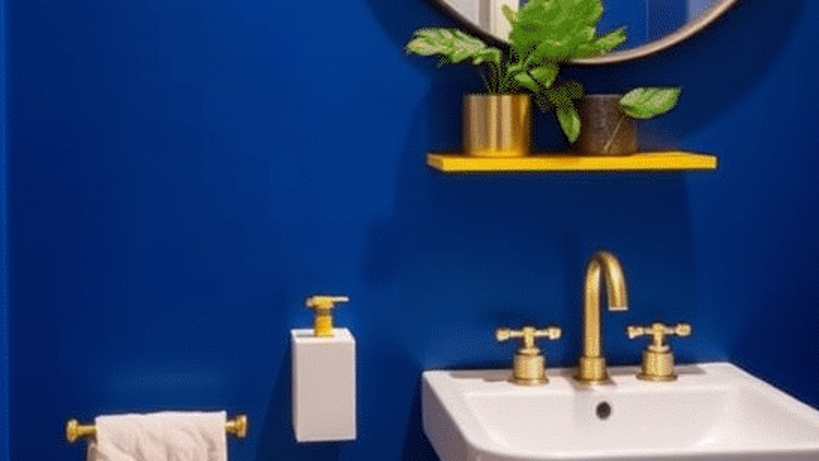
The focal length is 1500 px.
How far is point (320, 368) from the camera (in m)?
1.956
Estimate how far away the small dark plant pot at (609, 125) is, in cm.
204.5
